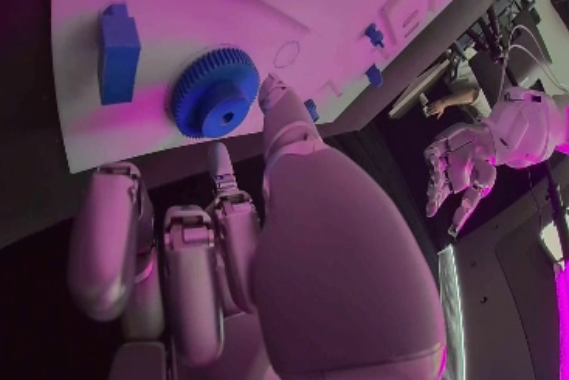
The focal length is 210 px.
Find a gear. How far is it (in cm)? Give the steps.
Location: (214, 93)
Endpoints: (192, 137), (236, 48)
Apparent size = sqrt((236 - 192)^2 + (137 - 48)^2) = 99 px
Real size ≈ 5.6 cm
Distance = focal length * real size / apparent size = 210 * 5.6 / 99 = 11.9 cm
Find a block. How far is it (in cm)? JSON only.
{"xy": [118, 50], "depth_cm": 5.0}
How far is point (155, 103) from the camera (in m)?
0.111
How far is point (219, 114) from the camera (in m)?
0.121
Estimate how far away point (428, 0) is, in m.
0.181
